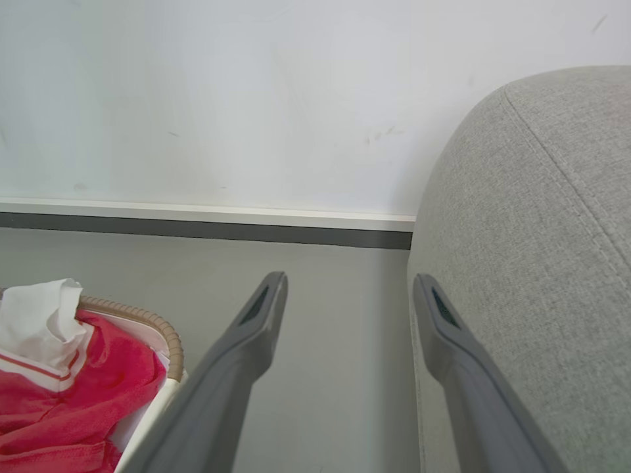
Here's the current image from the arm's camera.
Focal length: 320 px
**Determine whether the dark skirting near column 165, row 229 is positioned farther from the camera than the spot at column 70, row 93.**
yes

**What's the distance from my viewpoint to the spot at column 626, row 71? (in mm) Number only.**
193

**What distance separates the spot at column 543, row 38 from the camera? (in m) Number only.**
0.332

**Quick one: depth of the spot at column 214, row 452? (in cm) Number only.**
6.0

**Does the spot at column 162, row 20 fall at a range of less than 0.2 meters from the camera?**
no

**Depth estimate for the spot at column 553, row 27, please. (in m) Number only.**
0.324

